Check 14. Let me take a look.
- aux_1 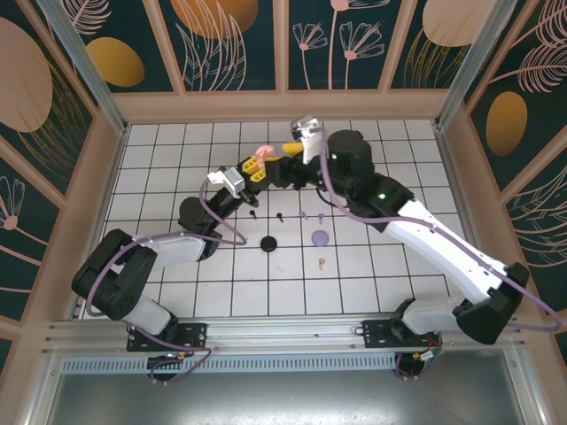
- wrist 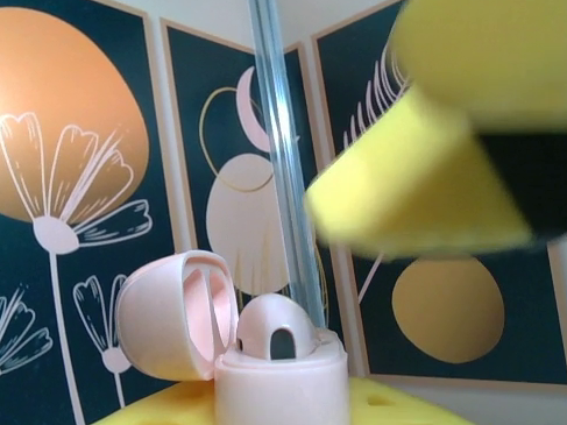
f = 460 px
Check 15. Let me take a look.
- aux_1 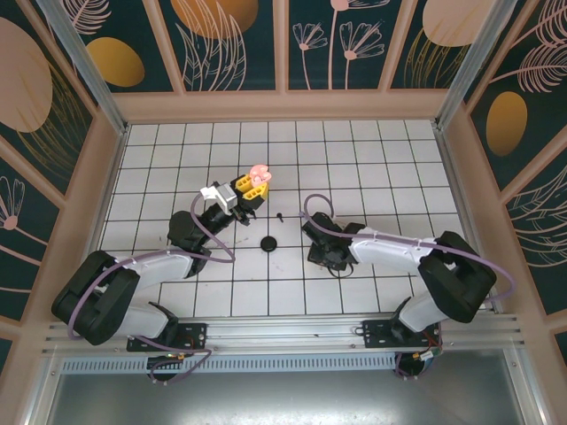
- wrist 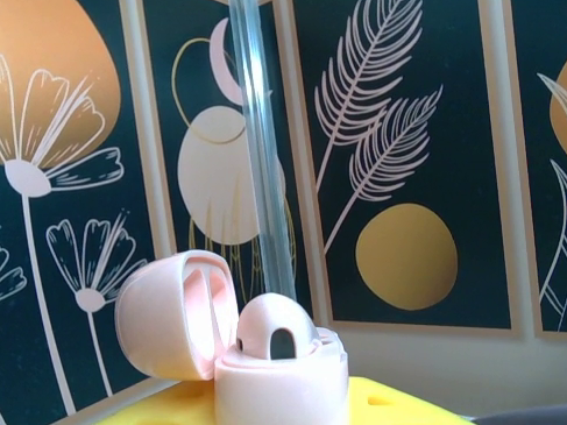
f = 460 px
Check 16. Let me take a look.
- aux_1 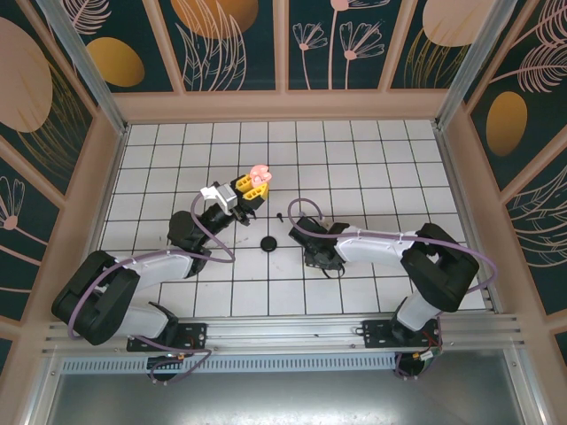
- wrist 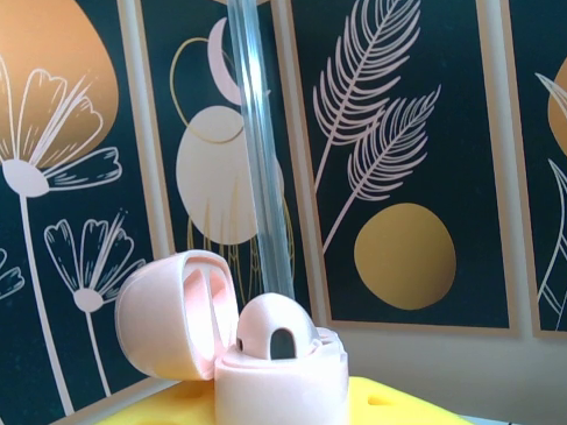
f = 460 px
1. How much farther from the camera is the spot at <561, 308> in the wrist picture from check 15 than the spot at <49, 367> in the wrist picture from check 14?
5.5 in
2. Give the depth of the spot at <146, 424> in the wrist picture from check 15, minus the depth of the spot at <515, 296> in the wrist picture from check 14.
-23.3 in
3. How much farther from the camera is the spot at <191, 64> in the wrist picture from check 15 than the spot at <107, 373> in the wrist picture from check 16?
7.1 in
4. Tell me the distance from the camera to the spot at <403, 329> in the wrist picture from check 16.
~30.7 in
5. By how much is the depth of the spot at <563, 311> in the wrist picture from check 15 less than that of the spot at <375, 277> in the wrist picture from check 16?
6.4 in
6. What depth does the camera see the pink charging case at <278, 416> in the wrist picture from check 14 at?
~2.3 in
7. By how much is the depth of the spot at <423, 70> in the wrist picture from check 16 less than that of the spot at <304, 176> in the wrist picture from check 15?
5.9 in
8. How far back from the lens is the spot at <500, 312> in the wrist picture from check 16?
~27.2 in
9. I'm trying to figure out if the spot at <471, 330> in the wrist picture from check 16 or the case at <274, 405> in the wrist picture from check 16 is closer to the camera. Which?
the case at <274, 405> in the wrist picture from check 16
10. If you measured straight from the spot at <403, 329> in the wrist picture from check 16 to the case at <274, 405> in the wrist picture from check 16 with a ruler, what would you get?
~30.4 in
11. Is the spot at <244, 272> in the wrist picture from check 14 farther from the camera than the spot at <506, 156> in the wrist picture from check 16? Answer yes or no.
yes
